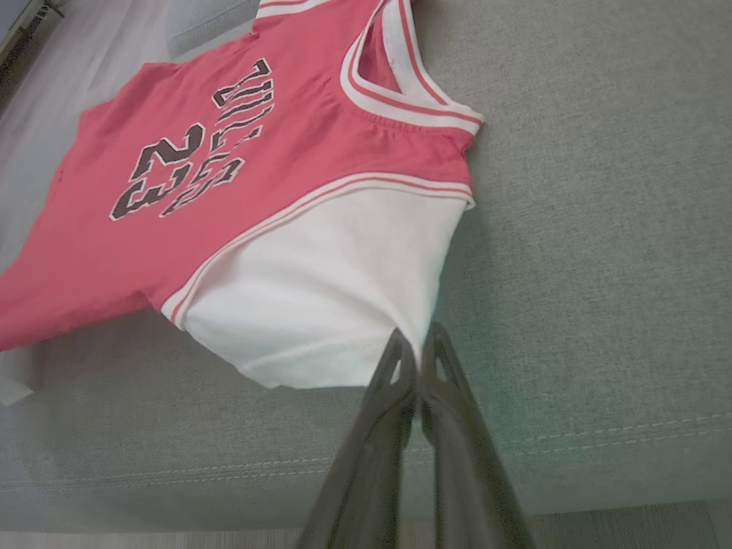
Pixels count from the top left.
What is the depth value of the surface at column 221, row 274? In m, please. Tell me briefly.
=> The depth is 0.193 meters.
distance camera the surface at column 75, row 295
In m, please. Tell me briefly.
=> It's 0.266 meters away.
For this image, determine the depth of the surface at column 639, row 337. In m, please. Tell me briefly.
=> It's 0.156 meters away.
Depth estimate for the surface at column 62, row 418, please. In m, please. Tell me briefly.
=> The camera is 0.300 meters from the surface at column 62, row 418.
